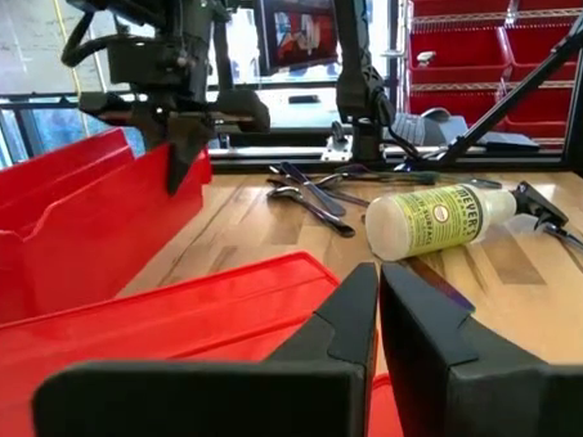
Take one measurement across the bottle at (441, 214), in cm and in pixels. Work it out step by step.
Real size ≈ 6.7 cm
Edge pixels: (437, 187), (447, 247)
Apparent size = √((447 − 437)² + (247 − 187)²) = 61 px
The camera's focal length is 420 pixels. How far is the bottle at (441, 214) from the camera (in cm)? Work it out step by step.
Depth = focal length × real size ÷ apparent size = 420 × 6.7 ÷ 61 = 46.1 cm
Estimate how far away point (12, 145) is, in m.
3.552
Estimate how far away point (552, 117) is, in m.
2.473
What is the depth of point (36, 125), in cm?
347.9
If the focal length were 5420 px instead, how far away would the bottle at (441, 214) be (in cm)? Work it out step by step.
Depth = focal length × real size ÷ apparent size = 5420 × 6.7 ÷ 61 = 595.3 cm
